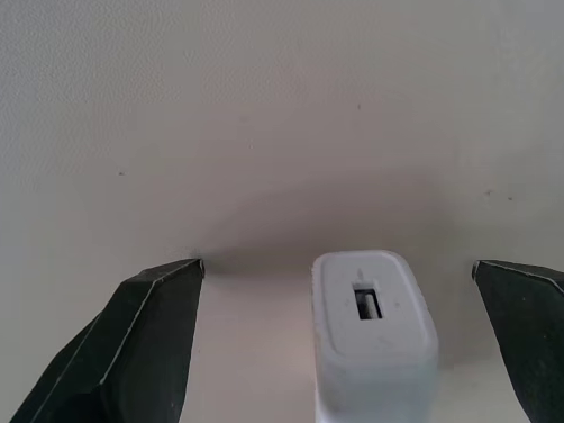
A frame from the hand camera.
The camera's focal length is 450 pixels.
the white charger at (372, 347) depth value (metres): 0.08
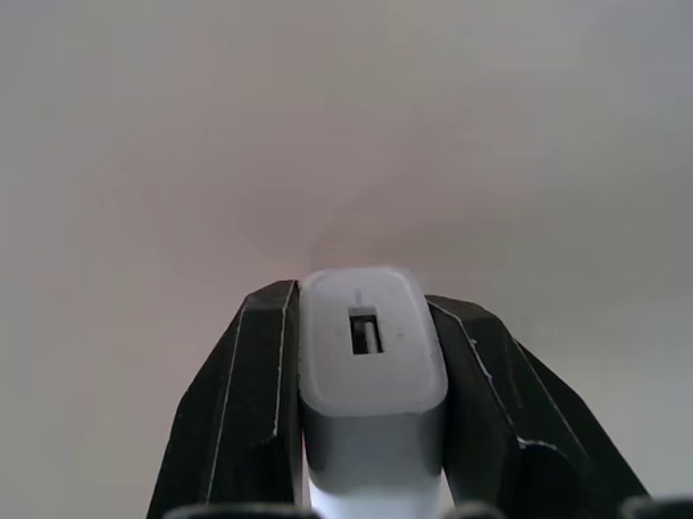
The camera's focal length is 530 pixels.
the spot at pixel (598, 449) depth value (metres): 0.06
